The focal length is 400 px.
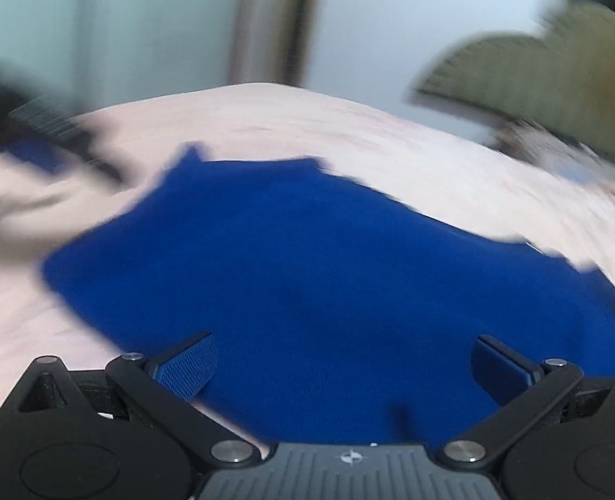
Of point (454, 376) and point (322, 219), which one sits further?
point (322, 219)

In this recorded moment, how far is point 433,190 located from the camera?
437 mm

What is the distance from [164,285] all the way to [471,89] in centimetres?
137.2

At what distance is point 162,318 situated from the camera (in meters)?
0.210

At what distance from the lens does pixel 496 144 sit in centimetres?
125.0

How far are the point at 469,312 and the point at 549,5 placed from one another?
144.5 centimetres

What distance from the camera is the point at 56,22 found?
0.691 meters

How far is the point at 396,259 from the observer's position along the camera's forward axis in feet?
0.952

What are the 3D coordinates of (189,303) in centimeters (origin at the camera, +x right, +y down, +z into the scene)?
(-6.9, 3.1, 22.3)

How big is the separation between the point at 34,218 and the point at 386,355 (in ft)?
0.964

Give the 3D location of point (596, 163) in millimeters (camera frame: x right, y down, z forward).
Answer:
(926, -279, 1009)

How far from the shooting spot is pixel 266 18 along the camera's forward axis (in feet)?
4.629

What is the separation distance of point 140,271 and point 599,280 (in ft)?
1.249

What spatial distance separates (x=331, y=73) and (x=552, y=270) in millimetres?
1346

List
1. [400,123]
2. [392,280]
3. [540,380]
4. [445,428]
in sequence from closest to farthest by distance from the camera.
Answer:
[540,380], [445,428], [392,280], [400,123]

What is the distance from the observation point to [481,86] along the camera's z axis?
1.245m

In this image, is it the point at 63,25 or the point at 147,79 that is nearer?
the point at 63,25

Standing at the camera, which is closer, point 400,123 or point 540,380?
point 540,380

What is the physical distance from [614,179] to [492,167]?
0.680 meters

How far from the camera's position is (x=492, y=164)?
22.82 inches

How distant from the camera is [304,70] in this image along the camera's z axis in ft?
4.122

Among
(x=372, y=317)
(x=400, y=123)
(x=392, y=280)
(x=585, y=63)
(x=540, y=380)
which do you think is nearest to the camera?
(x=540, y=380)

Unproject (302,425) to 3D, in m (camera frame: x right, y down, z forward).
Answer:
(-0.003, 0.079, 0.167)
